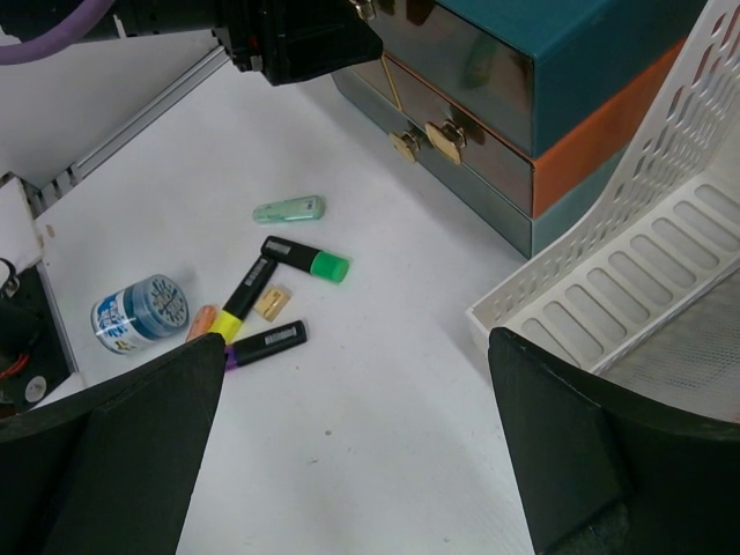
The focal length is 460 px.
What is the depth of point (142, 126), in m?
0.681
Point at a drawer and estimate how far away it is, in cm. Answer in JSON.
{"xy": [530, 66], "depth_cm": 21.3}
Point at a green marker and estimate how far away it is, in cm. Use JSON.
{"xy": [325, 265], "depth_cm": 45.7}
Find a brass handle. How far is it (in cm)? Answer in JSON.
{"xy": [448, 138], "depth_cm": 33.5}
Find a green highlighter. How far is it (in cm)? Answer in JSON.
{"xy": [302, 208], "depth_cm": 49.7}
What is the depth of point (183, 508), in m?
0.115
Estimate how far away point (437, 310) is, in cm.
42.1
